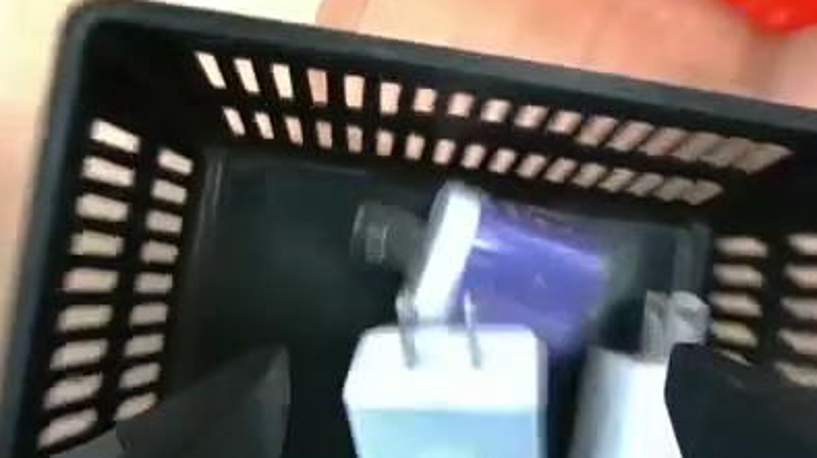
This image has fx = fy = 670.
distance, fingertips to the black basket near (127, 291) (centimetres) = 7.7
